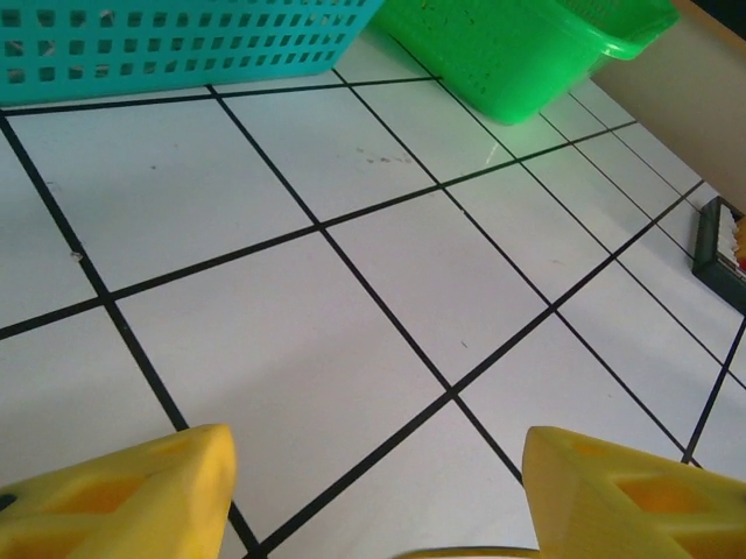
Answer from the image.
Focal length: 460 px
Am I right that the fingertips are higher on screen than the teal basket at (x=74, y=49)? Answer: No.
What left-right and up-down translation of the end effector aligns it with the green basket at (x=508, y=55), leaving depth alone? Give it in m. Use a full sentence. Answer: Lining the jaws up with the green basket at (x=508, y=55) requires a translation of 0.094 meters right and 0.072 meters up.
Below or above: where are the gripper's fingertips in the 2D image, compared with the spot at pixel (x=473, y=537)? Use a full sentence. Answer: The gripper's fingertips appear above the spot at pixel (x=473, y=537) in the 2D image.
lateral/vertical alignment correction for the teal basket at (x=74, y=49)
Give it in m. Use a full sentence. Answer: The gripper is lined up with the teal basket at (x=74, y=49) once it moves 0.121 meters left and 0.075 meters up.
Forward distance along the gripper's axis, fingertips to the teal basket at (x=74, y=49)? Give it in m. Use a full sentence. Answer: Along the gripper's pointing direction, the teal basket at (x=74, y=49) lies ahead of the fingertips by 0.136 meters.
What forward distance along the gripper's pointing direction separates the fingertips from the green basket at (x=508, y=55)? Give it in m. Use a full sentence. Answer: Moving straight along its axis, the tool tip reaches the level of the green basket at (x=508, y=55) after 0.292 meters.
